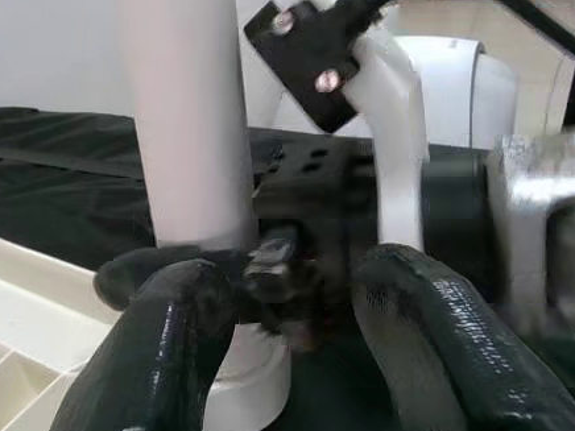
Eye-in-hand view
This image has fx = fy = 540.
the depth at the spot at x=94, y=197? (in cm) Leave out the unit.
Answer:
40.1
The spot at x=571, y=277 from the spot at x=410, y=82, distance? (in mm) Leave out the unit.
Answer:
67
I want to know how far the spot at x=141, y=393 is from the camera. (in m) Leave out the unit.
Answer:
0.062
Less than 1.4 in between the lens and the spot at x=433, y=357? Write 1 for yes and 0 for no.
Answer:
0
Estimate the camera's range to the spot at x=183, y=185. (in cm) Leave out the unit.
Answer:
16.9
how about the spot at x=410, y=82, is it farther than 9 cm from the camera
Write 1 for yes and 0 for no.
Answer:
1
